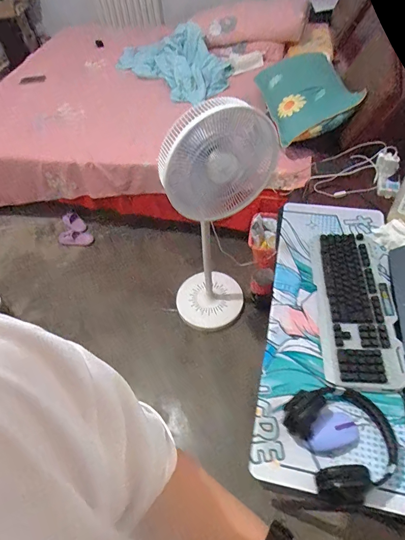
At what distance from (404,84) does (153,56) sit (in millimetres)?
1529

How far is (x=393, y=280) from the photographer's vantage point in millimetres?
913

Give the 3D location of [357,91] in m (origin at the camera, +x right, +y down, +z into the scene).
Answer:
(0.646, -0.741, 1.456)

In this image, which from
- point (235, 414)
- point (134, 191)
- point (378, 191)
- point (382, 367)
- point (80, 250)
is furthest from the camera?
point (80, 250)

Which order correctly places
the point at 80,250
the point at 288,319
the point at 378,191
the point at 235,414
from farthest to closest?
the point at 80,250, the point at 235,414, the point at 378,191, the point at 288,319

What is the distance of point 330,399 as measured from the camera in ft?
2.41

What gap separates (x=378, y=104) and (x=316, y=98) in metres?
0.25

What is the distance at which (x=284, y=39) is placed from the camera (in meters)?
2.17

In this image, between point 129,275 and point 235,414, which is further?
point 129,275

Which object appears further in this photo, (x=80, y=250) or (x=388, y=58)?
(x=80, y=250)

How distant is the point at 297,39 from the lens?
2.18m

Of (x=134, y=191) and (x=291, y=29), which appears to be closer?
(x=134, y=191)

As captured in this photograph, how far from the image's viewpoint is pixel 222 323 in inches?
68.30

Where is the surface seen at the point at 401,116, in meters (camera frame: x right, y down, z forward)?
(0.786, -0.609, 1.387)

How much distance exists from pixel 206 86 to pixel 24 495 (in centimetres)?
227.7

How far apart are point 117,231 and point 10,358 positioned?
6.648 ft

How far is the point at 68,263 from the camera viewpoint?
7.136ft

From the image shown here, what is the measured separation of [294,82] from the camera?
1.71m

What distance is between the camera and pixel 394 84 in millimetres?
1374

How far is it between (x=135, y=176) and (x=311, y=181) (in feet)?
2.98

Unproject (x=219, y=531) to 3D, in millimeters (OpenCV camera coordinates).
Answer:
(15, 231, 310)

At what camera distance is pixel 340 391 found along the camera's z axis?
2.435 ft

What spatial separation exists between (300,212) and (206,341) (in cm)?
88.4
